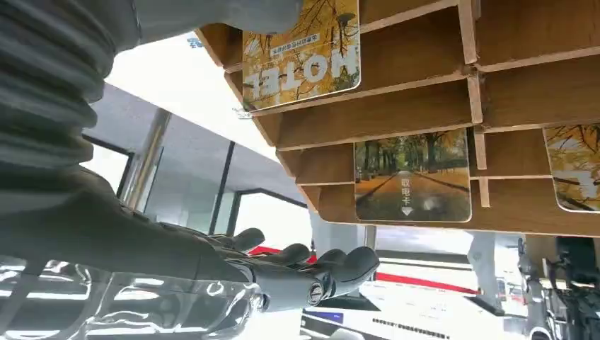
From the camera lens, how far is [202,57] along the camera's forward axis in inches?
9.89

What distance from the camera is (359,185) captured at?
0.500 ft

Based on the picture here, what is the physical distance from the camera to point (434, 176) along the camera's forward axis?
131 mm

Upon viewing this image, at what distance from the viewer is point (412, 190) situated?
134 millimetres

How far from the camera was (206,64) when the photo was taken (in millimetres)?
260

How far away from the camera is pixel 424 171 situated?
134 mm

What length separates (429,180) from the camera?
131mm
